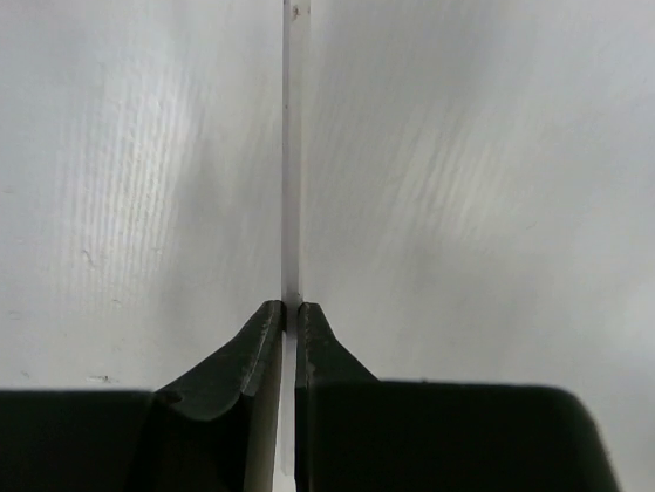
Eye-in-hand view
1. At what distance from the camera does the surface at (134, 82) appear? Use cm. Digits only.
16.8
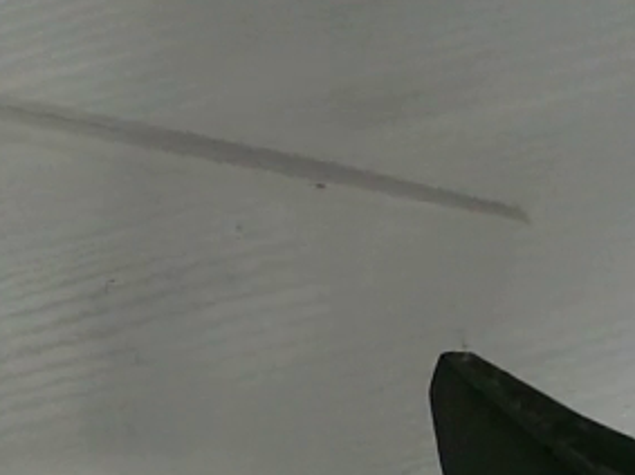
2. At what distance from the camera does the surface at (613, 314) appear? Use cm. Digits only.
22.8
